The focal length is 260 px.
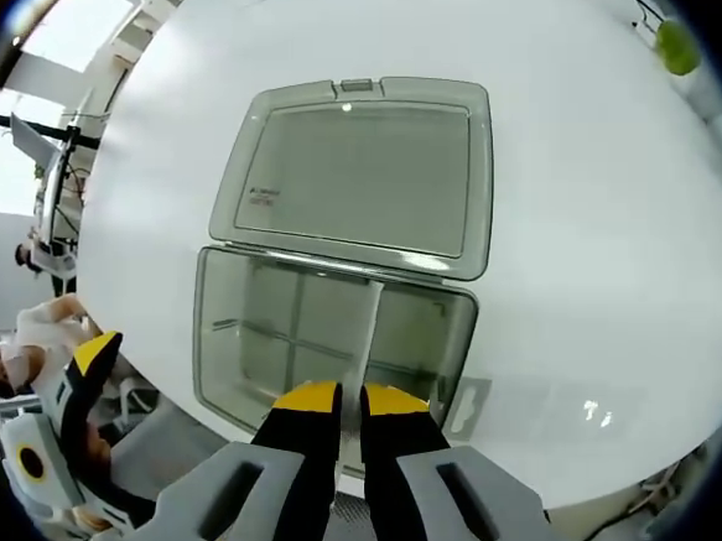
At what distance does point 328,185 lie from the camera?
0.141 m

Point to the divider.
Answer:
(362,342)

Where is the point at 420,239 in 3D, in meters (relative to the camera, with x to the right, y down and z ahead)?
(0.029, -0.015, 0.125)

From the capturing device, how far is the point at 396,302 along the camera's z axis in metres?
0.158

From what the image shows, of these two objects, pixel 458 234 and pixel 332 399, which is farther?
pixel 458 234

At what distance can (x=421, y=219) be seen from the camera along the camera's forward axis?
0.126 m

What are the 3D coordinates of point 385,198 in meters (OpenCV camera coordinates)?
(0.013, -0.037, 0.132)

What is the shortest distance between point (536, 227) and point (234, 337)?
0.230 meters

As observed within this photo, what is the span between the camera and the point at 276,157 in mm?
152

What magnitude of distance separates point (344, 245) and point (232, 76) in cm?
25.6

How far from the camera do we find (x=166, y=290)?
0.221 m

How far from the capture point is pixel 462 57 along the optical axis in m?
0.144

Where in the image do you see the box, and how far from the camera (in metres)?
(253, 323), 0.186 metres

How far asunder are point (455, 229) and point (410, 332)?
0.069 meters

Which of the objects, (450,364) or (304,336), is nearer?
(450,364)

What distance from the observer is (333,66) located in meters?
0.173

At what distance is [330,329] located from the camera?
0.169 meters

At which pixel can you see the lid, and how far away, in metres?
[357,175], 0.137 metres

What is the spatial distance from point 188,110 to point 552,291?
401 mm

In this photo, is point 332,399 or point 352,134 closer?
point 332,399
